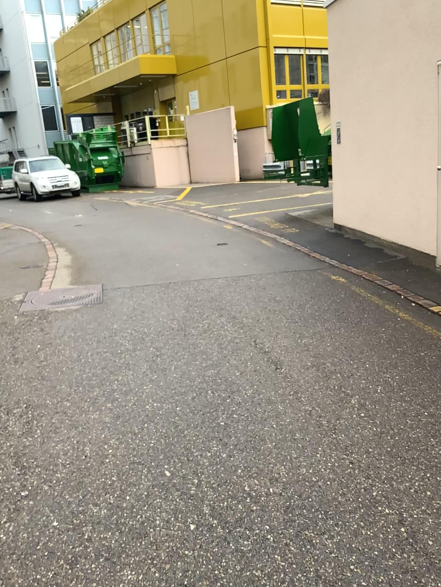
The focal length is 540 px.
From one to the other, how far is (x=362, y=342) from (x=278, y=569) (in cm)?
240

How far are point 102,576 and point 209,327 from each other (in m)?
2.72

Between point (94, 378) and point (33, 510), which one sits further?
point (94, 378)

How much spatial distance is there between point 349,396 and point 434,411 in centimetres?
48

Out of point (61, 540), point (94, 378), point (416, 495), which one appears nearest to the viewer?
point (61, 540)

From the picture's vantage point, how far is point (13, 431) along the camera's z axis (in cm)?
308

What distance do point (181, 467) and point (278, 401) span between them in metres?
0.85

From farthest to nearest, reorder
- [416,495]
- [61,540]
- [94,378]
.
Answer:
[94,378], [416,495], [61,540]

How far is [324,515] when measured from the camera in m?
2.27

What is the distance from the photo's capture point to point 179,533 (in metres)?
2.21

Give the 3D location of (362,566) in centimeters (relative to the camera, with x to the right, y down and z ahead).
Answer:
(52, 100, 200)

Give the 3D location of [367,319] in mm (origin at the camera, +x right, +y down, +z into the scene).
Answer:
(1254, 224, 4646)

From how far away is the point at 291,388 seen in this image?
345 cm

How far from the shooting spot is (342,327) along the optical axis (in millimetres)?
4488

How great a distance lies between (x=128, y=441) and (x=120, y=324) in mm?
1968

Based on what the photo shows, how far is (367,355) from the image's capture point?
154 inches

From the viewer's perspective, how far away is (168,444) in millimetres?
2868

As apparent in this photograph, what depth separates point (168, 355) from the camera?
407 centimetres

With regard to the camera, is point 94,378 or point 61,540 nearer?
point 61,540

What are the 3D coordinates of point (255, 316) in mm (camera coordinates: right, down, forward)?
(309, 209, 4803)

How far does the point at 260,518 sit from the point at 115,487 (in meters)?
0.70

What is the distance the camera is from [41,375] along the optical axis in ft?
12.6
